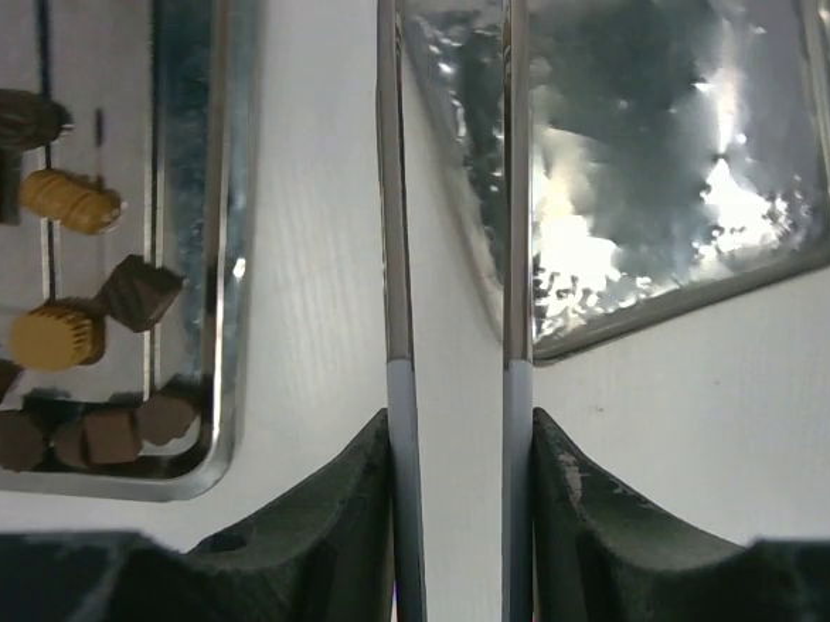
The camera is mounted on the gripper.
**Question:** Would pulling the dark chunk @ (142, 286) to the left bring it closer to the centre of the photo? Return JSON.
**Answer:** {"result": "no"}

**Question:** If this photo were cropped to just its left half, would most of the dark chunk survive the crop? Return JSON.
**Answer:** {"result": "yes"}

